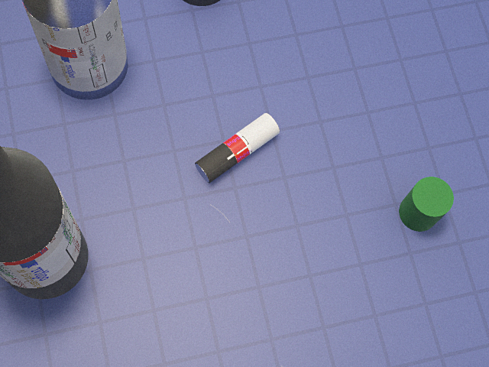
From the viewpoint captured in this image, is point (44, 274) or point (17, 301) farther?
point (17, 301)

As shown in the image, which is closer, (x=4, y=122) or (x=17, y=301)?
(x=17, y=301)

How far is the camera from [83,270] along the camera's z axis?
22.42 inches

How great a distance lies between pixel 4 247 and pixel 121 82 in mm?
219

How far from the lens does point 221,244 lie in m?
0.586

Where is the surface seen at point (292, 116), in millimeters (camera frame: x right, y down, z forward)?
(36, -51, 620)

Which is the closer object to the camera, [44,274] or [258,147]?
[44,274]

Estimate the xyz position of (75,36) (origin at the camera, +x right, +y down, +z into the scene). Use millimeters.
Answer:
(-108, -94, 523)

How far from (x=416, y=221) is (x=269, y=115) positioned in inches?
5.12

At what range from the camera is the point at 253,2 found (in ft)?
2.130

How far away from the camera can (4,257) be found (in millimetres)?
447

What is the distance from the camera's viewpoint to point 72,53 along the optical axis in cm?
54.5

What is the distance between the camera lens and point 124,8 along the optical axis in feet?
2.104

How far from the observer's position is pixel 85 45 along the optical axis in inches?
21.15

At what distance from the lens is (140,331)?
56.4 cm

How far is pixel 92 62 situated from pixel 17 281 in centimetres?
15.7

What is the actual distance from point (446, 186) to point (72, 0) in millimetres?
277
